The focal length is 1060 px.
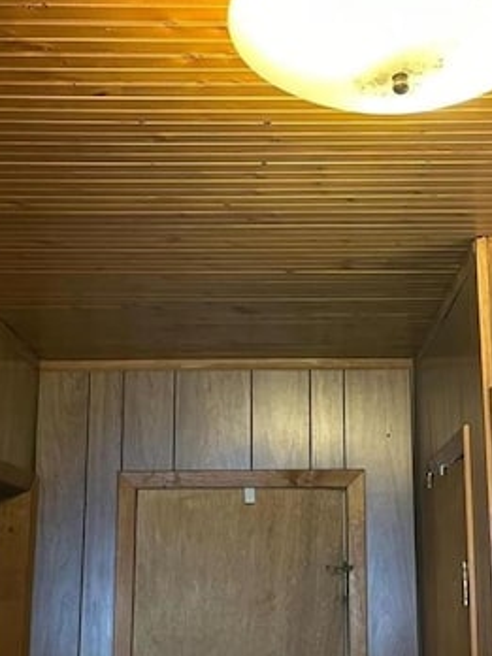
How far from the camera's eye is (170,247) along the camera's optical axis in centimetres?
227

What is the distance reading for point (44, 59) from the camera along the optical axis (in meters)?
1.48

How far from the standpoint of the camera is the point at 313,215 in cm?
208

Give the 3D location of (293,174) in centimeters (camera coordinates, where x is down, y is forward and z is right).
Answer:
(-27, 187, 8)

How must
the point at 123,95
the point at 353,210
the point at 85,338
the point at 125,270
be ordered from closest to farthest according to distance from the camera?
the point at 123,95, the point at 353,210, the point at 125,270, the point at 85,338

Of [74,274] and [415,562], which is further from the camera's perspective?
[415,562]

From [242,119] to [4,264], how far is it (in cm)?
94

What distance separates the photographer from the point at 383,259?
235 centimetres

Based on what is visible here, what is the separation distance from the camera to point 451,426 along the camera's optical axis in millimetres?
2586

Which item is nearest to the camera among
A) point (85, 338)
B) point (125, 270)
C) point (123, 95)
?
point (123, 95)

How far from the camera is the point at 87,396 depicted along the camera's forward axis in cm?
334

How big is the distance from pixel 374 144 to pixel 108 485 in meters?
1.83

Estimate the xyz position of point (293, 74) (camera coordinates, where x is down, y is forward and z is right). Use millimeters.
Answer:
(-294, 1233, 56)

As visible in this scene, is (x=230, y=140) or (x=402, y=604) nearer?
(x=230, y=140)

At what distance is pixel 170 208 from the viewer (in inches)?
80.2

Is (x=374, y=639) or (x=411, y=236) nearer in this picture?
(x=411, y=236)

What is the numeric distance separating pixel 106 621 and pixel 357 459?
2.96 ft

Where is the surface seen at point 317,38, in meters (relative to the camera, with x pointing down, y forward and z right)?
(-0.32, 1.17, 0.08)

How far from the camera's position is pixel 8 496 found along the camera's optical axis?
3208mm

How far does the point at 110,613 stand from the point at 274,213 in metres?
1.61

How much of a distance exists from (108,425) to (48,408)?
20cm

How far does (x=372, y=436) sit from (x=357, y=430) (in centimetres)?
5

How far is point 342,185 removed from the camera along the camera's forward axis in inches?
75.7
